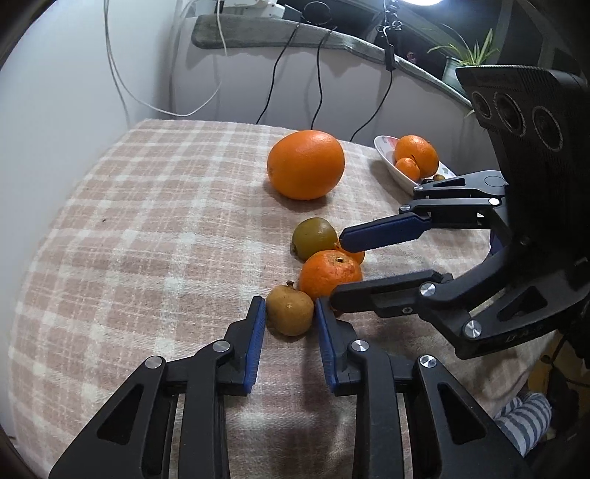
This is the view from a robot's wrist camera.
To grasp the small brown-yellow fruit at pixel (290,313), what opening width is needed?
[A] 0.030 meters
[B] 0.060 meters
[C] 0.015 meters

[A] 0.030 meters

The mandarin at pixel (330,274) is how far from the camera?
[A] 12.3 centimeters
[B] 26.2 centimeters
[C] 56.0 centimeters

[A] 12.3 centimeters

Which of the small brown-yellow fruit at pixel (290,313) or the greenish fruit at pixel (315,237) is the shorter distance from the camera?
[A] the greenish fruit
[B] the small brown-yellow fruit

[B] the small brown-yellow fruit

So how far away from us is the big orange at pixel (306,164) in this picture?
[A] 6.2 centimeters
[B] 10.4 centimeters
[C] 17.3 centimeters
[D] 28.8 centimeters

[C] 17.3 centimeters

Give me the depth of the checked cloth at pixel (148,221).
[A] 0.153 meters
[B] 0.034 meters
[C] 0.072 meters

[A] 0.153 meters

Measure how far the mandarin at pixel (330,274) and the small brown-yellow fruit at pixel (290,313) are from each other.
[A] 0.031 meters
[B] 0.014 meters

[A] 0.031 meters

